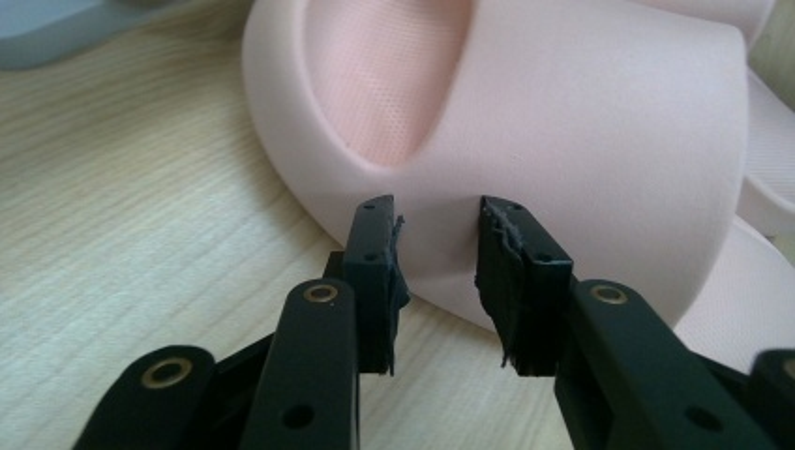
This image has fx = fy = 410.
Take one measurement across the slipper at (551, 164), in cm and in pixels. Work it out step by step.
Real size ≈ 12.1 cm
Edges: (274, 164), (741, 164)
Size in the image = 741 - 274 = 467 px
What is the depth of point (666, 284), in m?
0.099
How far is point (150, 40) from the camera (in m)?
0.134
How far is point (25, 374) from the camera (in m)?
0.097
